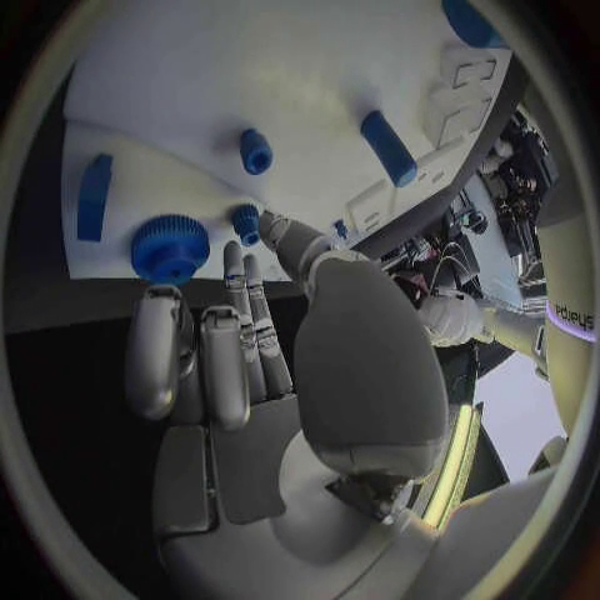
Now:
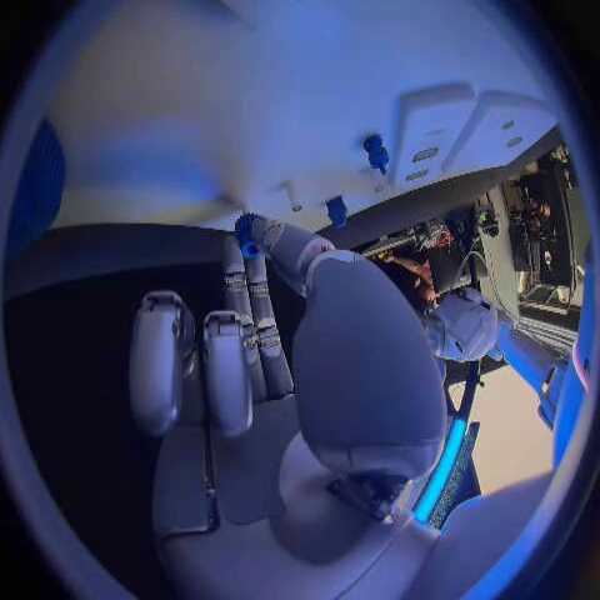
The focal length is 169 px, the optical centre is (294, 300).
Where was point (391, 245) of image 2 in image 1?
[386, 267]
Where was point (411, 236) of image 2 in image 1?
[404, 255]
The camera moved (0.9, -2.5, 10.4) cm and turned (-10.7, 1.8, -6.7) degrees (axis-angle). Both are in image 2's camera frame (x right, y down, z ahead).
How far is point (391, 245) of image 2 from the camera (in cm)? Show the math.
Same point in image 1: (386, 267)
Lens distortion: too large to triangulate
Depth ≈ 135.6 cm
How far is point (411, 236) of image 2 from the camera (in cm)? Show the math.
Same point in image 1: (404, 255)
Lens distortion: too large to triangulate
Depth ≈ 123.8 cm
